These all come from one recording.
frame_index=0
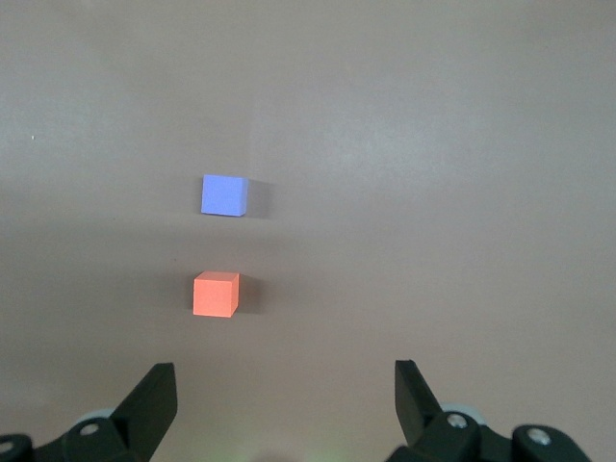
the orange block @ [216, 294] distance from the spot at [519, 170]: 546 millimetres
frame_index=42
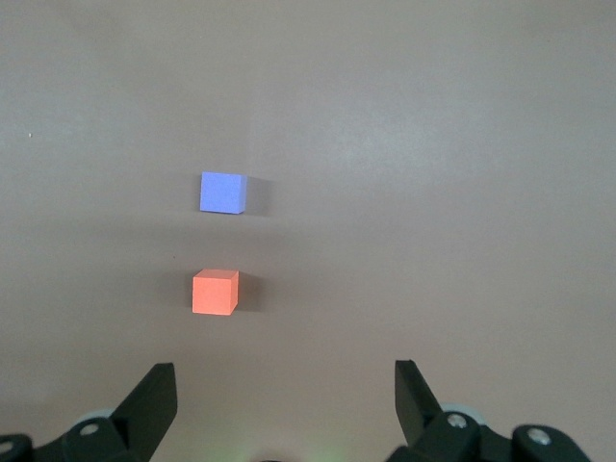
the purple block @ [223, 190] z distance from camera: 570 millimetres
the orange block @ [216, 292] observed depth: 599 millimetres
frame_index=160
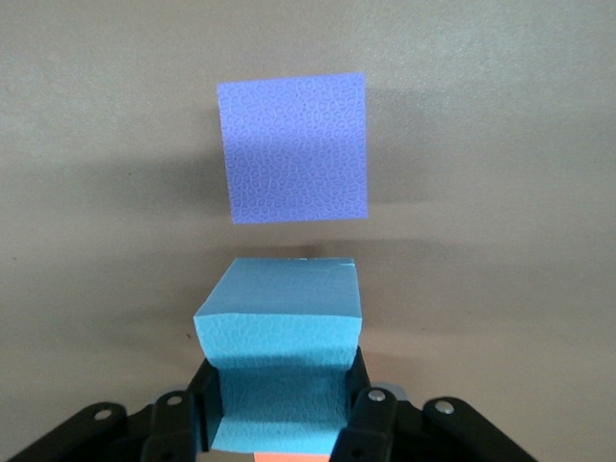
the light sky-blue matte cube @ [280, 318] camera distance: 127 millimetres
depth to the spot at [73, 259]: 243 millimetres
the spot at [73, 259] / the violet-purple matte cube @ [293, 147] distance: 183 millimetres
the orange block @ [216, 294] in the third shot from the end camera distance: 601 millimetres
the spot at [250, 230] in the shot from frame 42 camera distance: 642 millimetres
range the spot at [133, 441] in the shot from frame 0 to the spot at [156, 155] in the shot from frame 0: 589 millimetres
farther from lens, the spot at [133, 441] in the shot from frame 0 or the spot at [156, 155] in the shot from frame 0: the spot at [156, 155] in the shot from frame 0
